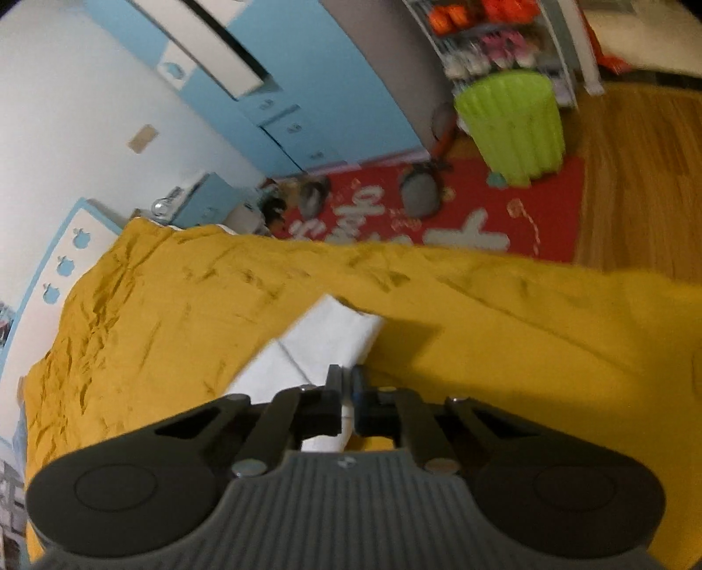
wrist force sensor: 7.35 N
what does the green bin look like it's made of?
plastic

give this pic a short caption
gripper over a bed in a bedroom

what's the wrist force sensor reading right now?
the wrist force sensor reads 7.35 N.

What depth does the camera see the surface at (382, 489) at?
5.2 cm.

Which object has the greater depth, the point near (325, 338) or the surface at (389, 215)?
The surface at (389, 215).

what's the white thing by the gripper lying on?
it's lying on the mustard yellow bedding.

Camera distance of the surface at (172, 49)?
113.1 cm.

Is the surface at (538, 80) nearer to the camera than the surface at (107, 270), or the other way round?
The surface at (538, 80).

